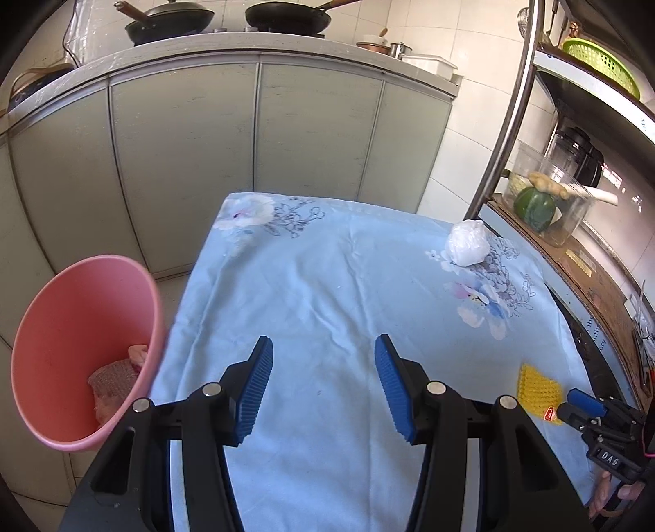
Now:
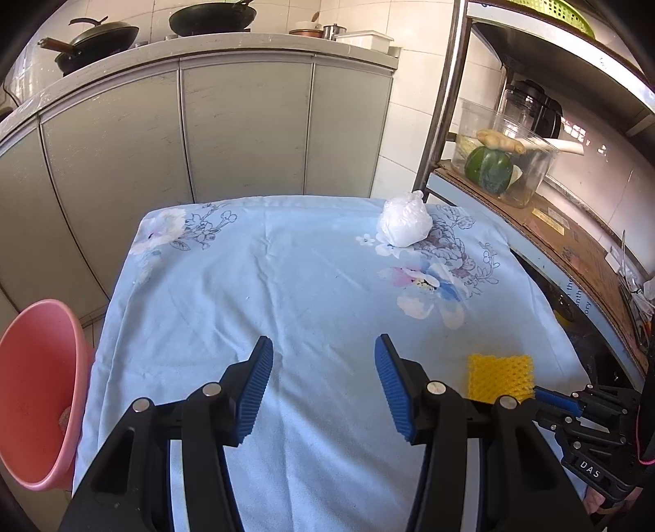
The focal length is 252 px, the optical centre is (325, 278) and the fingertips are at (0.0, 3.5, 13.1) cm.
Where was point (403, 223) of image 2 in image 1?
[468, 246]
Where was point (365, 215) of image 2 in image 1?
[433, 234]
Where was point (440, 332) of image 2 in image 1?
[488, 341]
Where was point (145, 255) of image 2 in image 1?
[235, 232]
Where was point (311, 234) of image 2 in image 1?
[389, 242]
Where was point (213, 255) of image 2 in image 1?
[304, 244]
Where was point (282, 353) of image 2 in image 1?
[370, 338]
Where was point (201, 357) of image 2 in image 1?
[298, 332]
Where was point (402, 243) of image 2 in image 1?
[463, 263]
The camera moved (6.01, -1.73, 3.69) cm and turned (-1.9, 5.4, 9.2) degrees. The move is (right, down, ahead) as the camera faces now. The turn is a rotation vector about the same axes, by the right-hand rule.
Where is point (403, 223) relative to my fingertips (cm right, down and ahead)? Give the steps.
In image 1: (468, 246)
Lens distortion: too large to triangulate
Depth by eye ≈ 26.0 cm
Right of the camera ≈ 8.5 cm
Down from the camera ≈ -5.9 cm
Offset = (right, down, depth) − fingertips = (8.5, -5.9, 26.0) − (0.0, 3.5, 13.1) = (8.5, -9.4, 12.9) cm
Between the fingers? no
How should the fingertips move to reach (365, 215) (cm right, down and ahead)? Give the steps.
In image 1: (433, 234)
Lens distortion: too large to triangulate
Depth by eye ≈ 30.7 cm
Right of the camera ≈ 5.0 cm
Down from the camera ≈ -7.9 cm
Offset = (right, down, depth) − fingertips = (5.0, -7.9, 30.7) − (0.0, 3.5, 13.1) = (5.0, -11.4, 17.6) cm
Between the fingers? no
